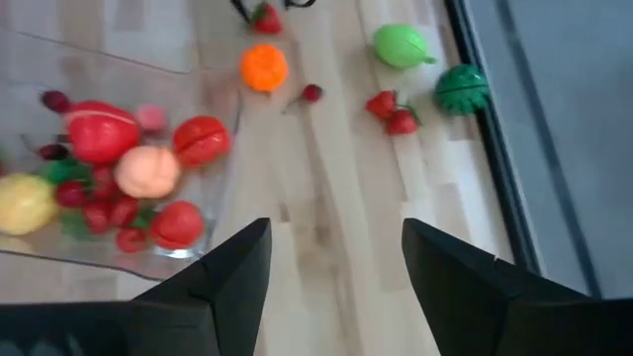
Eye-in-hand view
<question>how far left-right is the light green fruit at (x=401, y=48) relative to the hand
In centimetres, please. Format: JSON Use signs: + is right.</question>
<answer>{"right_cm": 9.2}</answer>
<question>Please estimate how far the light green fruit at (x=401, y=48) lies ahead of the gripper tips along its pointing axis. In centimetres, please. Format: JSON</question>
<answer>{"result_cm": 32.1}</answer>
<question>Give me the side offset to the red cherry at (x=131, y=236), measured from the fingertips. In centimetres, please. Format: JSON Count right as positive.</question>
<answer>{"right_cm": -18.1}</answer>
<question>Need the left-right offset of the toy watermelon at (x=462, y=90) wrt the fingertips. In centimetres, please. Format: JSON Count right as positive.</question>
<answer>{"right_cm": 16.3}</answer>
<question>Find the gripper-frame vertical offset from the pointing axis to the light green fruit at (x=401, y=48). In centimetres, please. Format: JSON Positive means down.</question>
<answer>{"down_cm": -6.4}</answer>
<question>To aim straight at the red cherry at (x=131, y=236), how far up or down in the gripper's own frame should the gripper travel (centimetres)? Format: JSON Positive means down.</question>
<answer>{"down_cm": 10.0}</answer>
